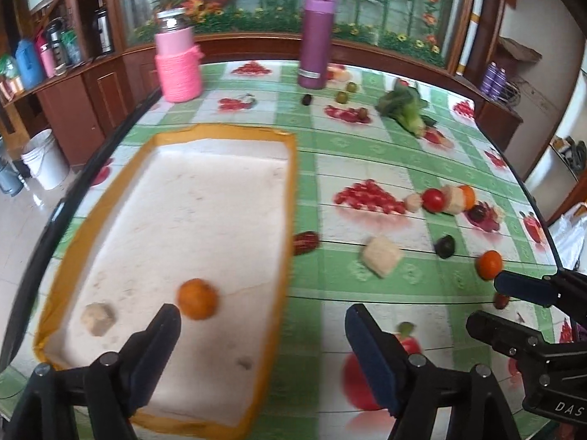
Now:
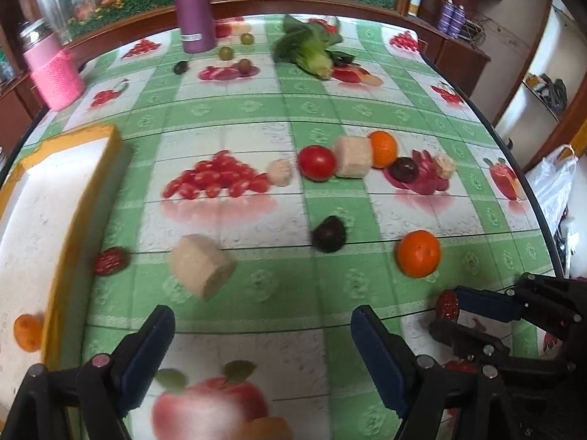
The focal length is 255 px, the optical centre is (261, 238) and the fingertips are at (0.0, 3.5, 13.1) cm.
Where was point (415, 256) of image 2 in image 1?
[491, 265]
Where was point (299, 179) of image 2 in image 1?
[421, 209]
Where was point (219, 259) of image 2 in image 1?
[399, 254]
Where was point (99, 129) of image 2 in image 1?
[275, 133]
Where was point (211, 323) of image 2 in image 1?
[386, 296]
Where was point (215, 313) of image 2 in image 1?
[388, 289]
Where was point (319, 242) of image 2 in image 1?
[441, 251]
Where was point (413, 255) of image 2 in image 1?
[489, 265]
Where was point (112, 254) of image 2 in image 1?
[309, 238]
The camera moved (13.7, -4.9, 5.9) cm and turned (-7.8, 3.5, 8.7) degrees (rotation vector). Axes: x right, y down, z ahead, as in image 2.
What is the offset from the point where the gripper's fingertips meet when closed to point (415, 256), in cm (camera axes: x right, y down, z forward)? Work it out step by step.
In image 1: (491, 265)
Lens distortion: too large to triangulate
Estimated depth: about 15.3 cm
Right of the camera: about 10.7 cm
Down from the camera: about 1.2 cm
From the fingertips = (right, down, depth) - fingertips = (10.7, 1.2, 15.3) - (0.0, 3.5, 13.1) = (10.7, -2.3, 2.2) cm
Between the fingers? no
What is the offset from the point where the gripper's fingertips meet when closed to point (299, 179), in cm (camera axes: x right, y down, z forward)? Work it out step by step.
In image 1: (421, 209)
Lens distortion: too large to triangulate
Estimated depth: about 21.1 cm
Right of the camera = (x - centre x) * depth / focal length = (299 - 261) * 21.1 / 255 = 3.1 cm
Down from the camera = (y - centre y) * depth / focal length = (179 - 238) * 21.1 / 255 = -4.9 cm
From the fingertips = (right, down, depth) - fingertips = (3.1, -4.9, 21.1) - (0.0, 3.5, 13.1) = (3.1, -8.4, 8.0) cm
Between the fingers? no
